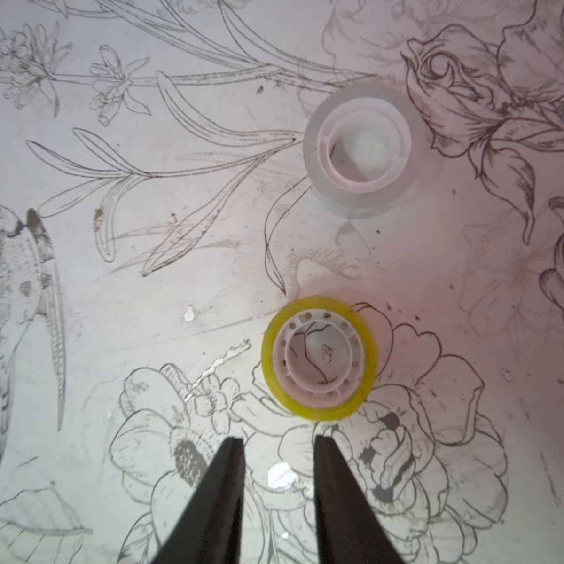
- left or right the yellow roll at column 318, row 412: Right
